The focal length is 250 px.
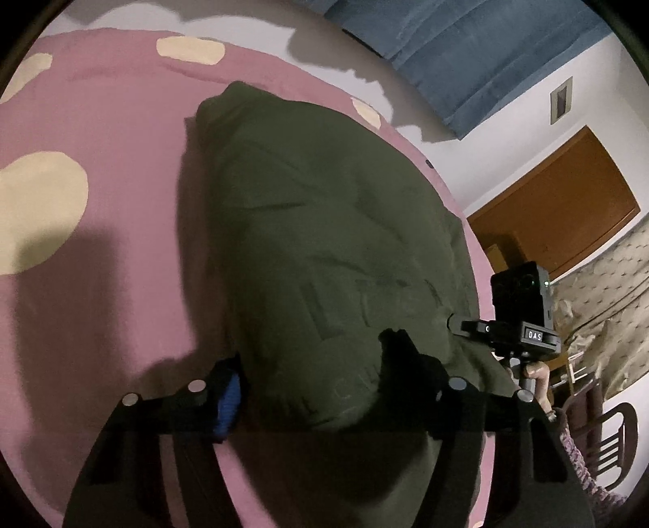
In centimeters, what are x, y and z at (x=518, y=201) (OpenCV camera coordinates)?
(156.1, -54.8, 150.1)

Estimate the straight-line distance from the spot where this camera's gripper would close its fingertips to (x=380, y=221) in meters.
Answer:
0.075

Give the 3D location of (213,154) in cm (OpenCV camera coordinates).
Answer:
(-6.9, -7.2, 13.1)

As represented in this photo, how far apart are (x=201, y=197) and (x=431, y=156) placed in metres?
1.249

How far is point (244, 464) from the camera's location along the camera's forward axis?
0.271ft

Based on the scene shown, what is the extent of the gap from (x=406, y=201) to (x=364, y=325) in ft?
0.344

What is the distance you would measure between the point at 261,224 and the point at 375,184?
0.087 meters

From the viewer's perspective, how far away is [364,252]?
4.98 inches

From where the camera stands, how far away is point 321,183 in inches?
5.41

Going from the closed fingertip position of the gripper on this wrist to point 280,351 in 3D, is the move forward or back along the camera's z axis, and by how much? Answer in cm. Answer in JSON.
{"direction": "back", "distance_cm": 4.3}

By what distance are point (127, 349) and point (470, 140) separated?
4.805ft

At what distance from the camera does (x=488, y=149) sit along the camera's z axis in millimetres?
1125

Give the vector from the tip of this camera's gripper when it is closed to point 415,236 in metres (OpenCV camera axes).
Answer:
(0.060, -0.057, 0.028)

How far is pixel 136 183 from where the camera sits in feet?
0.371

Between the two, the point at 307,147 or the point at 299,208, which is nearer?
the point at 299,208

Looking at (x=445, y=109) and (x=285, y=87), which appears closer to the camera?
(x=285, y=87)

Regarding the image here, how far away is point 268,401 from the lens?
82 mm

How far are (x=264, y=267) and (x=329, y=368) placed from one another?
0.047m

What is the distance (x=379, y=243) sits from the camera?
13.7 centimetres

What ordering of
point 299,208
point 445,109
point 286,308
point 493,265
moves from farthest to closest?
point 493,265 > point 445,109 > point 299,208 > point 286,308

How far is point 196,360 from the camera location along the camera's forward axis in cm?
9.7

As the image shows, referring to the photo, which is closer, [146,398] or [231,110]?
[146,398]

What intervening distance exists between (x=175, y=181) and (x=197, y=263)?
0.062 metres

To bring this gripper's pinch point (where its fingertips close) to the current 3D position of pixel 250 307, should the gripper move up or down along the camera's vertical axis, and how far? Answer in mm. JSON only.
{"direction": "up", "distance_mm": 19}

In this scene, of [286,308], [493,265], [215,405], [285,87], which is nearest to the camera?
[215,405]

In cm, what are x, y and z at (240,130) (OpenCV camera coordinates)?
(-5.3, -8.7, 13.1)

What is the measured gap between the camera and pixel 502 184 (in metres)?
1.624
